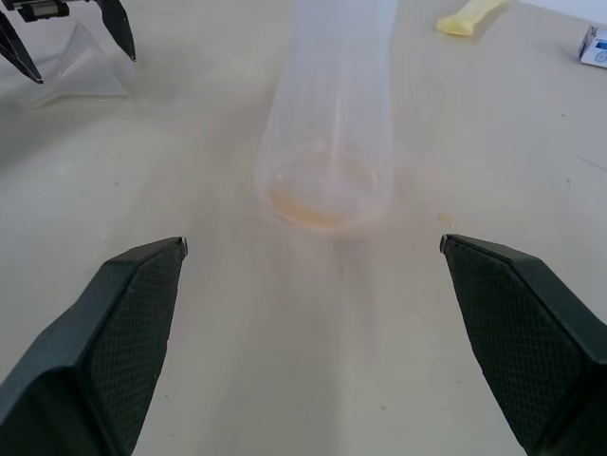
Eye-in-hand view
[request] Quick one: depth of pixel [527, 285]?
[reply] 6.8 centimetres
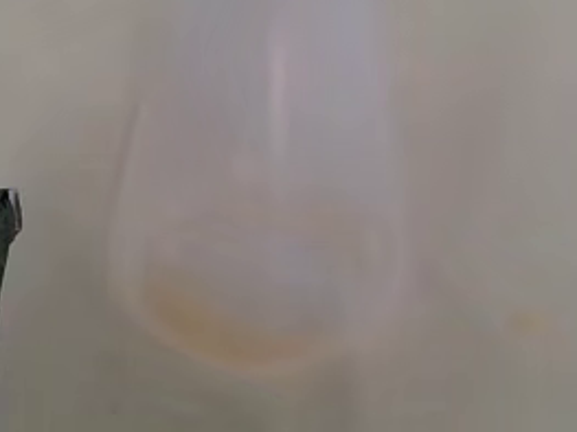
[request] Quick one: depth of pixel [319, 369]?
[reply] 23.7 centimetres
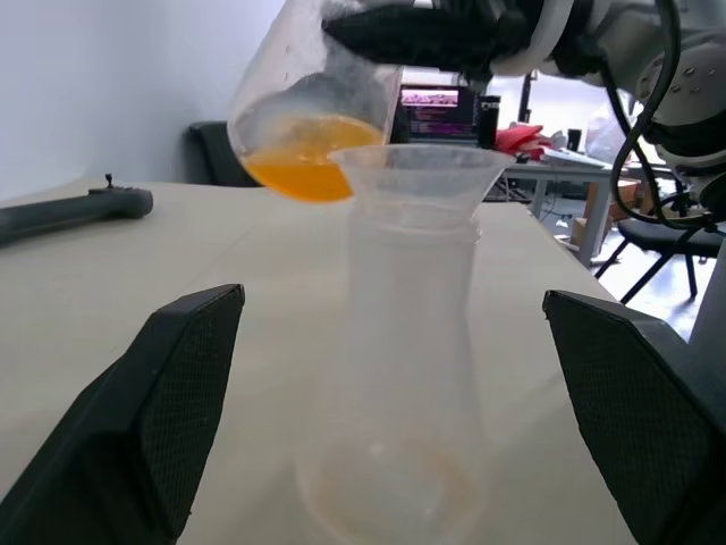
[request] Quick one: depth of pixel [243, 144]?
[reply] 24.8 centimetres
